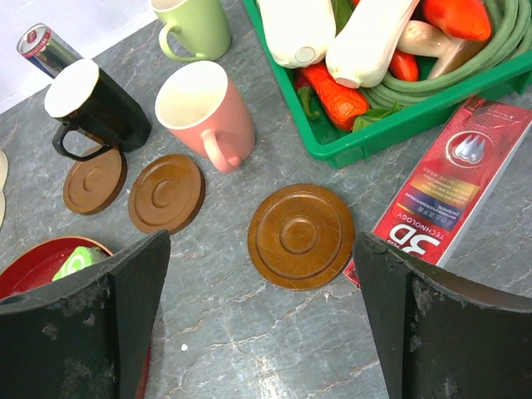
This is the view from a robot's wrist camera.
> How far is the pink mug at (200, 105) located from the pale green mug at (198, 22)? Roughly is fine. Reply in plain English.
Close to 14 cm.
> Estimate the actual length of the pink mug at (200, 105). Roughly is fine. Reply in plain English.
12 cm.
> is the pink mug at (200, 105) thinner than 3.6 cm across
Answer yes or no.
No.
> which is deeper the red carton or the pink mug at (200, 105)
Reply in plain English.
The pink mug is further away.
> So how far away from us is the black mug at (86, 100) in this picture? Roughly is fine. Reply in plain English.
Roughly 37 cm.
